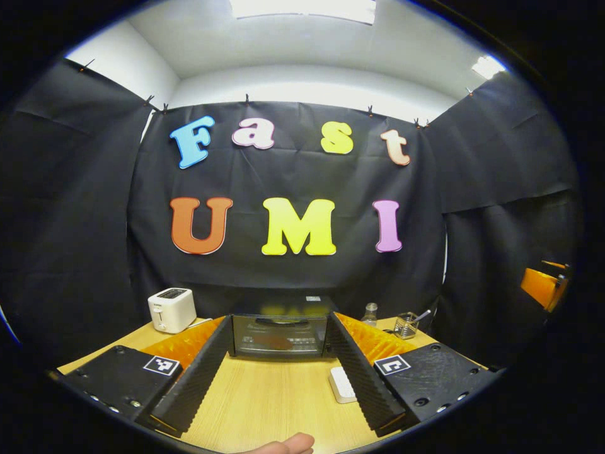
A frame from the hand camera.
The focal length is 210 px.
**Question:** Given 64 cm, is the black electric oven at pixel (280, 335) nearer the camera than that? Write 1 for yes and 0 for no.
**Answer:** 1

**Question:** camera to the white toaster at pixel (171, 309) distance pls
Give it in centimeters.
**Answer:** approximately 52.2 cm

**Question:** Camera-to-point at (317, 307) range, in centimeters?
**Answer:** approximately 56.0 cm

**Question:** Which sits in front relative to the camera, the point at (283, 200) or the small bottle at pixel (370, 313)?
**Answer:** the small bottle at pixel (370, 313)

**Question:** Range to the point at (341, 209), in centimeters?
**Answer:** approximately 98.8 cm

**Question:** How far away from the viewer does the point at (172, 320) sit, in centimeters?
**Answer:** approximately 51.7 cm

**Question:** Could you tell me how far apart the small bottle at pixel (370, 313) and the white toaster at pixel (171, 309) really are, in centimeters?
**Answer:** approximately 66.6 cm

**Question:** Assess if the point at (278, 246) is at a larger distance from the camera than the point at (352, 366). Write 1 for yes and 0 for no.
**Answer:** 1

